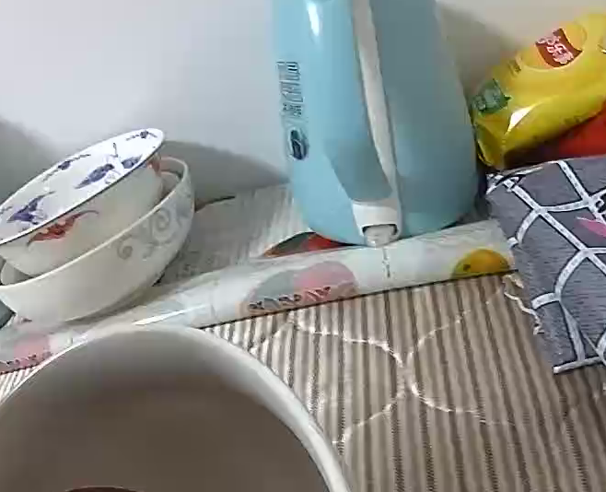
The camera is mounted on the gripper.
Of the point at (584, 148) and the point at (216, 188), the one sitting further away is the point at (216, 188).
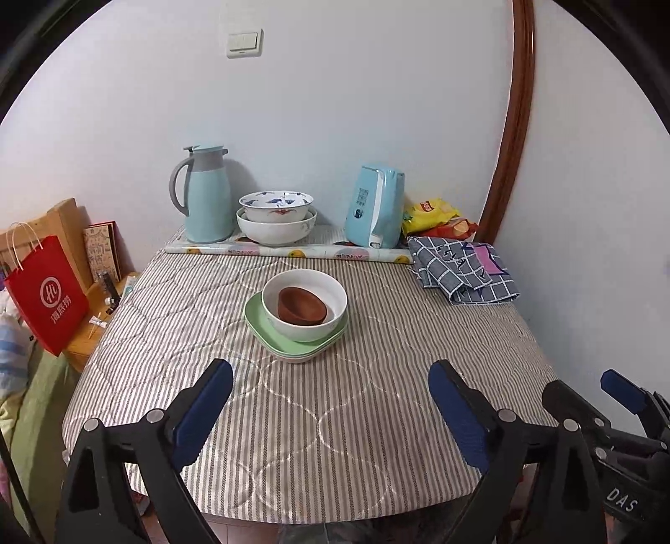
Of the point at (334, 331) and the point at (466, 231), the one sitting further away is the point at (466, 231).
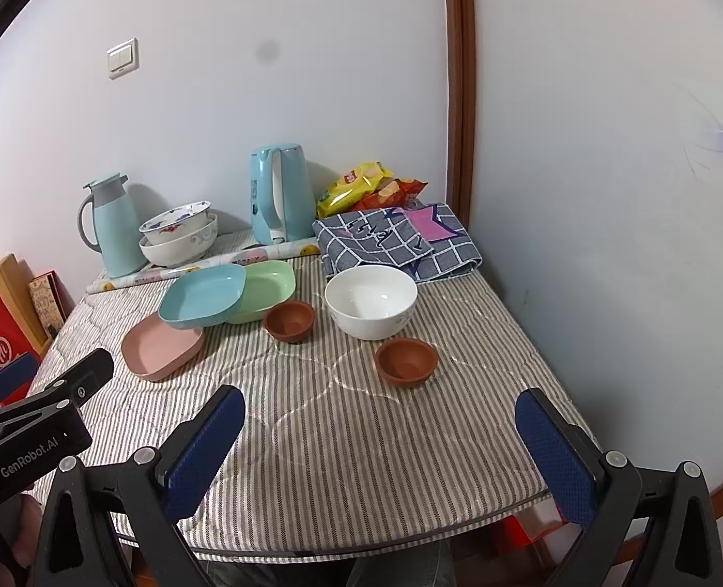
Of the point at (389, 243) and the point at (468, 213), the one sitting further away is the point at (468, 213).
